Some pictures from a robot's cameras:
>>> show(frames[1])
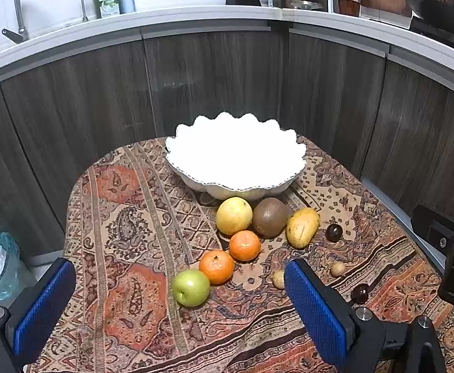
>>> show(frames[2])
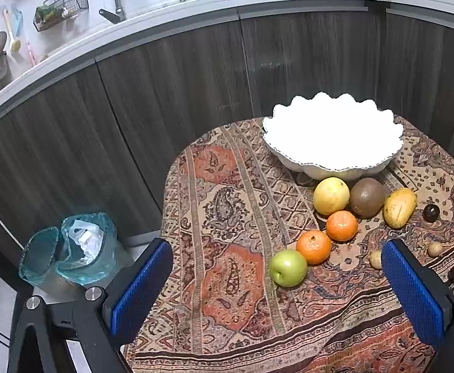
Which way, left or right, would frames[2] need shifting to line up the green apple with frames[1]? Left.
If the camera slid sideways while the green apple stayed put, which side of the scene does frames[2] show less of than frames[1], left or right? Right.
